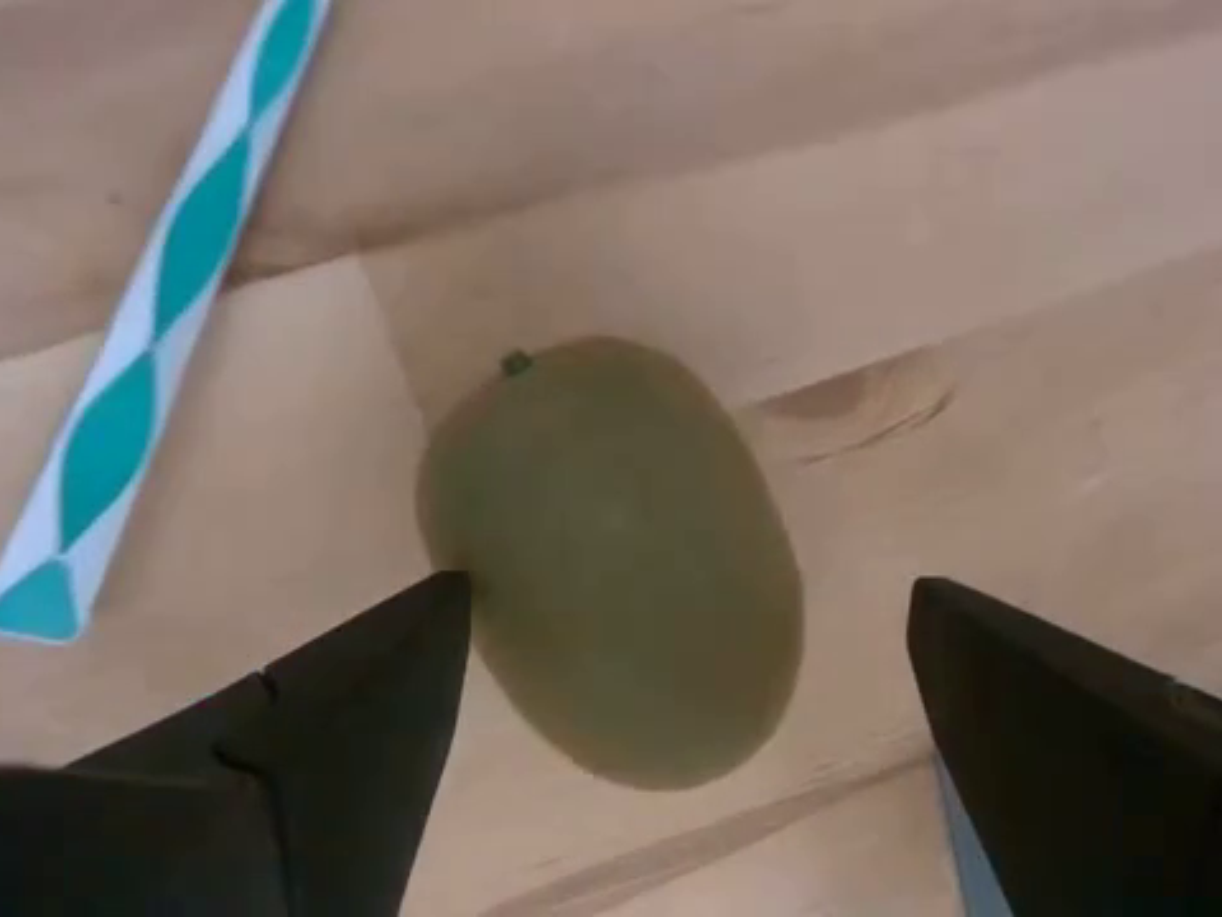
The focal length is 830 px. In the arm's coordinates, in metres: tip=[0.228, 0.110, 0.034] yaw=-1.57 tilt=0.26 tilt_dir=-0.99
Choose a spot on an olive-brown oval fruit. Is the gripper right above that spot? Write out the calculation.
Olive-brown oval fruit: at (596, 508)
Where the gripper would land: (668, 555)
Offset right in the image ≈ -0.011 m
Offset up in the image ≈ 0.007 m
Image right, in the arm's axes = (cos(yaw), sin(yaw)) = (cos(-1.57), sin(-1.57)) = (0.001, -1.000)
Image up, in the arm's axes = (-sin(yaw), cos(yaw)) = (1.000, 0.001)
Move = offset right · image right + offset up · image up = -0.011 · (0.001, -1.000) + 0.007 · (1.000, 0.001) = (0.007, 0.011) m
Target = tip + move = (0.228, 0.110) + (0.007, 0.011) = (0.235, 0.121) m
Length of the move = √(0.007² + 0.011²) = 0.013 m
Lined up (within 0.02 m)? 0.013 < 0.02, so yes
